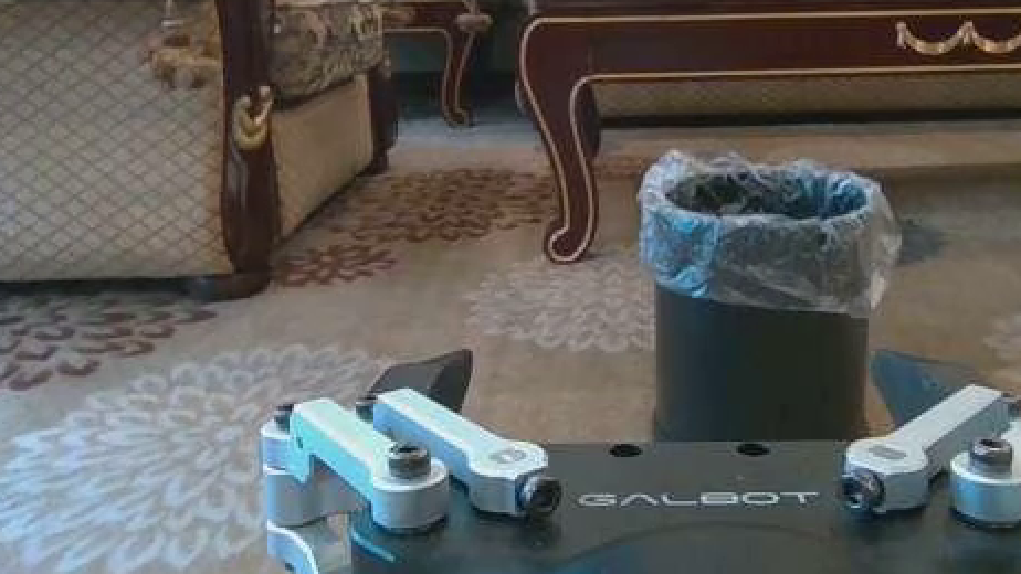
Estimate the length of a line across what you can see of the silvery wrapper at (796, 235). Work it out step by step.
True span ≈ 26.2 cm
Edges: (641, 220), (898, 246)
Span in the image = √((898 - 641)² + (246 - 220)²) = 258 px
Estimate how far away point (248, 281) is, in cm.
134.5
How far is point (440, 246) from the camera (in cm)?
158.7
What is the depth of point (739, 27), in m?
1.402
